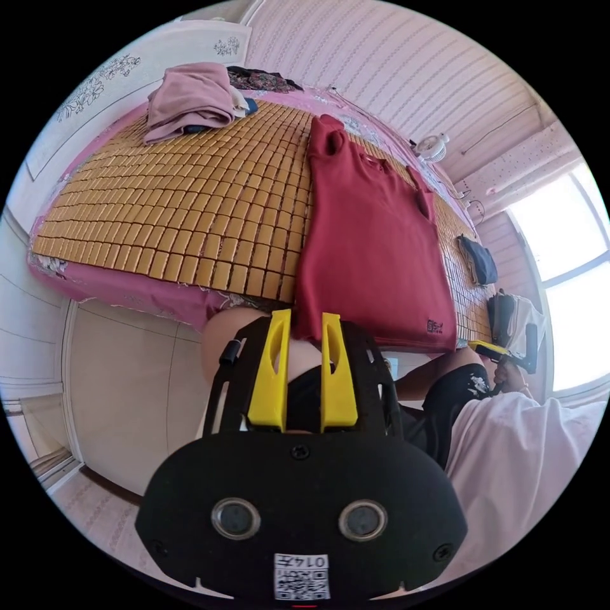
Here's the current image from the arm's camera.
### Estimate the distance between the camera and pixel (431,325). Give it in inches.
13.2 inches

### Range to pixel (349,403)? Give it in inches.
2.6 inches

### Based on this photo, what's the distance between pixel (383,180) and pixel (391,203)? Give it in inches.
4.1 inches

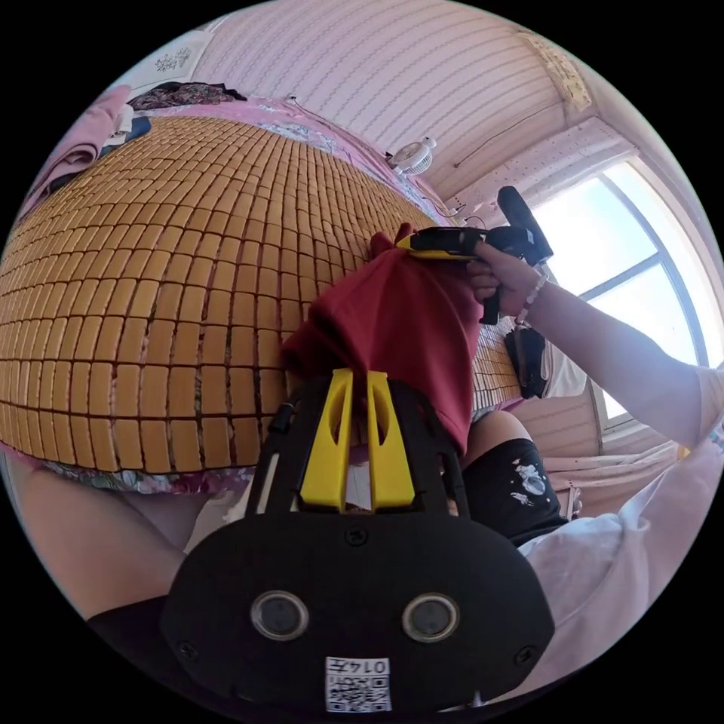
### Estimate the distance between the camera and pixel (422,481). Give it in inches.
2.5 inches

### Range to pixel (324,464)? Give it in inches.
2.7 inches

### Based on this photo, what's the distance between pixel (422,481) and pixel (241,300)? Give it in inches.
7.4 inches

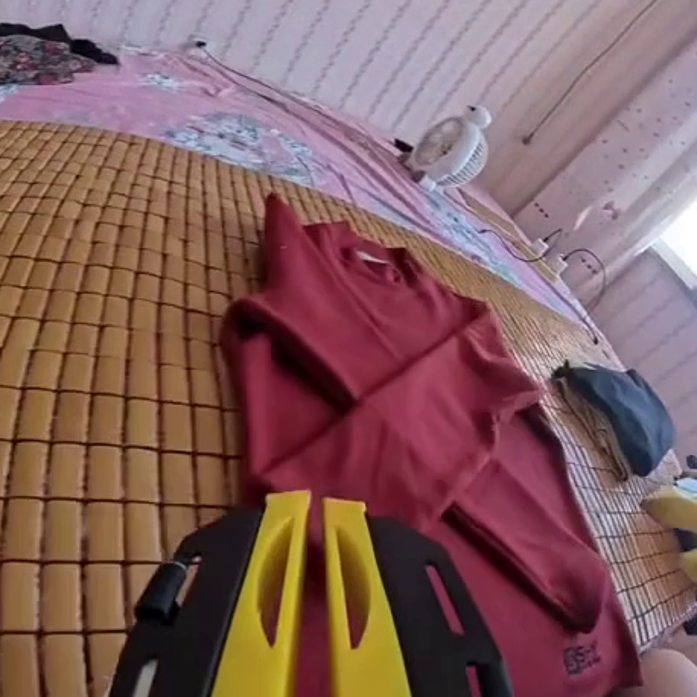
### Estimate the distance between the camera and pixel (656,429). Give it in inches.
27.0 inches

### Range to pixel (607,172)? Give it in inches.
70.0 inches

### Based on this photo, what's the distance between pixel (387,338) and pixel (89,362)? Give it in inches.
11.9 inches

